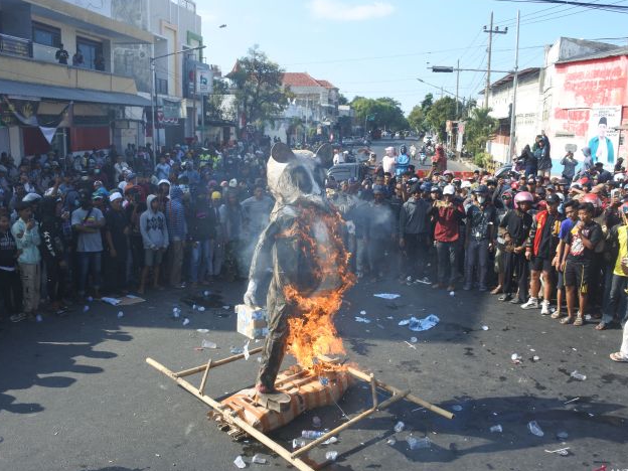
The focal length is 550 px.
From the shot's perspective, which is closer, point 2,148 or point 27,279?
point 27,279

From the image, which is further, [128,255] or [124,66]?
[124,66]

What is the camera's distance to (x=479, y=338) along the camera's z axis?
7722mm

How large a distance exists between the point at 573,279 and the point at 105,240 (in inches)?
295

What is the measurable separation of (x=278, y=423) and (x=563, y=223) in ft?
18.6

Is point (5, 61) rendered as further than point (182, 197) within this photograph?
Yes

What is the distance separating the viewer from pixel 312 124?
66790mm

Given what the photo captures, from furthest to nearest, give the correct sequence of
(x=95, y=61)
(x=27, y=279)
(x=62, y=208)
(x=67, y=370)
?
(x=95, y=61)
(x=62, y=208)
(x=27, y=279)
(x=67, y=370)

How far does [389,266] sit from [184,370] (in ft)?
20.1

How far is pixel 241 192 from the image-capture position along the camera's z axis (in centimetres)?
1162

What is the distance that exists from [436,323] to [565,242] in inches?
90.7

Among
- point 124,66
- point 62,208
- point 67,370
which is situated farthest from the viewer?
point 124,66

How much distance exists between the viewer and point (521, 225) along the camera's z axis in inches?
364

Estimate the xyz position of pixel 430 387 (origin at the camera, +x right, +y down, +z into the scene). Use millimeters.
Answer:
(1287, 1689, 6118)

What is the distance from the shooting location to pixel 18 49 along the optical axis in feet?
58.5

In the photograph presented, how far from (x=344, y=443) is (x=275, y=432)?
66 cm

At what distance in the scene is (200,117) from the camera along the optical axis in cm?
3668

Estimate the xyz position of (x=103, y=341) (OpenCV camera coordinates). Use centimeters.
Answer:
(-282, 142, 734)

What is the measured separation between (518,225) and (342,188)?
12.8ft

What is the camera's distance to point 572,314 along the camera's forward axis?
8.41 metres

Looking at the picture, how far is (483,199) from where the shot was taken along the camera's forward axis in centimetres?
991

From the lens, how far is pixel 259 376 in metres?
5.22

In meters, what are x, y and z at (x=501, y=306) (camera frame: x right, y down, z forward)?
(3.13, 1.18, 9.22)
